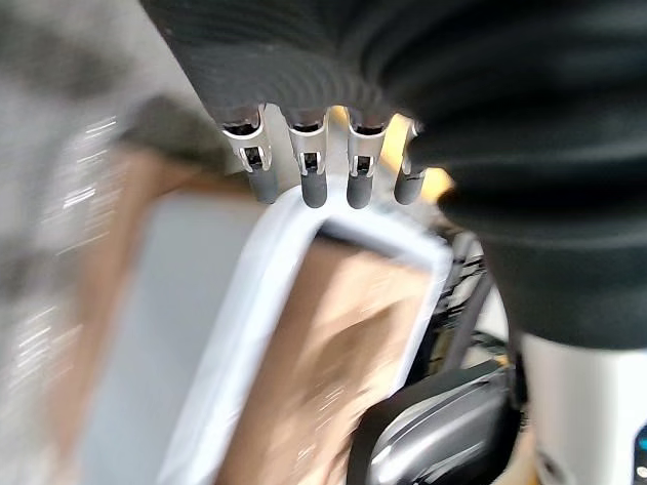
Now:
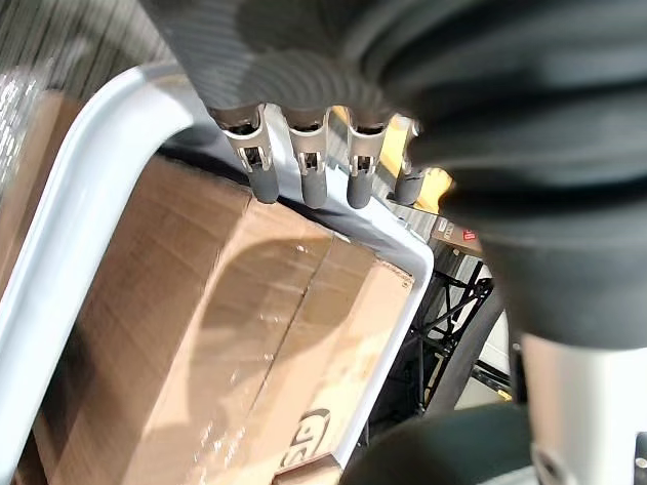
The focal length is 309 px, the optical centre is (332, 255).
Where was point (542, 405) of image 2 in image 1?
on the gripper
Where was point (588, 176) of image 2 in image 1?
on the gripper
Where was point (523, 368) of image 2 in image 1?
on the gripper
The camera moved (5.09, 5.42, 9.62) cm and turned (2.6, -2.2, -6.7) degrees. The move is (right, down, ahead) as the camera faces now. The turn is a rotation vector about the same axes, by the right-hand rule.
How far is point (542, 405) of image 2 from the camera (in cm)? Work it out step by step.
Match in image 1: it moves with the camera, so can't triangulate
Estimated depth ≈ 6.7 cm
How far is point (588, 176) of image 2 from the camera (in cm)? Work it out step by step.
Match in image 1: it moves with the camera, so can't triangulate
Estimated depth ≈ 4.9 cm
